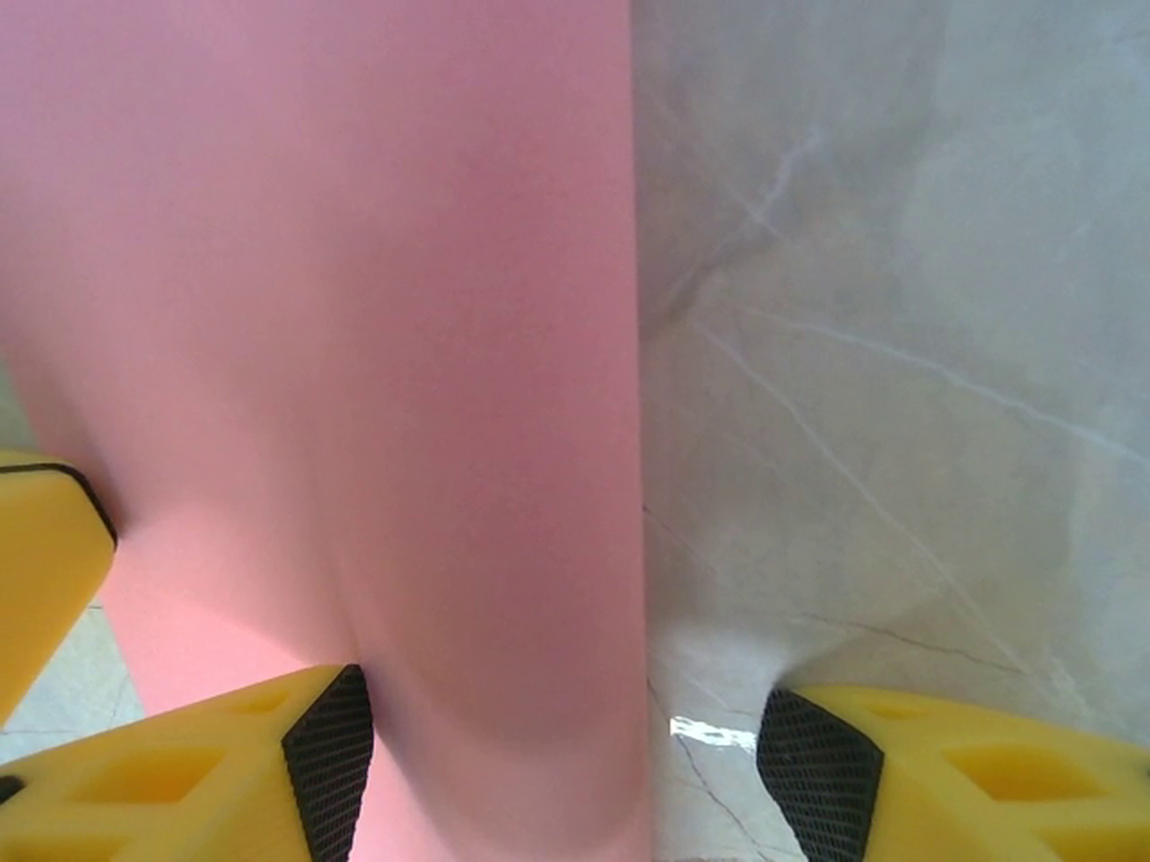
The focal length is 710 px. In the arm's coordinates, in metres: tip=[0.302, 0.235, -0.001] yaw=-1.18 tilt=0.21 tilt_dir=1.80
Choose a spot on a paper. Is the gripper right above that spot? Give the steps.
Paper: pixel (360, 360)
Spot straight below the gripper: (577, 699)
Offset right in the image ≈ -0.019 m
Offset up in the image ≈ 0.049 m
Image right, in the arm's axes = (cos(yaw), sin(yaw)) = (cos(-1.18), sin(-1.18)) = (0.381, -0.925)
Image up, in the arm's axes = (-sin(yaw), cos(yaw)) = (0.925, 0.381)
Move = offset right × image right + offset up × image up = -0.019 × (0.381, -0.925) + 0.049 × (0.925, 0.381) = (0.038, 0.036) m
Goal = tip + move = (0.302, 0.235) + (0.038, 0.036) = (0.340, 0.271) m
Distance to move = √(0.038² + 0.036²) = 0.052 m
Lined up (within 0.02 m)? 0.052 ≥ 0.02, so no
